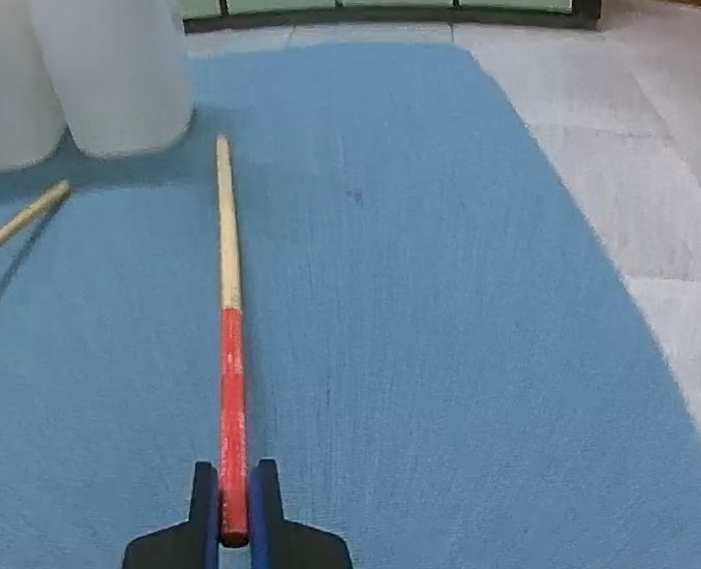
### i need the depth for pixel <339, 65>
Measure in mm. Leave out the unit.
391

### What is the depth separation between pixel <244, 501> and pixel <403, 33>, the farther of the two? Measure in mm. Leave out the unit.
1706

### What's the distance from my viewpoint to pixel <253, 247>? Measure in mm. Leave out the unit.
251

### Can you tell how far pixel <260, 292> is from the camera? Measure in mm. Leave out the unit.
231

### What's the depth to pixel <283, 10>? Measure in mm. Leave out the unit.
1918

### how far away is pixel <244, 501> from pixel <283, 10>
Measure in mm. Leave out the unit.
2037

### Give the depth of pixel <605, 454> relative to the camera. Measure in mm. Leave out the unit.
174

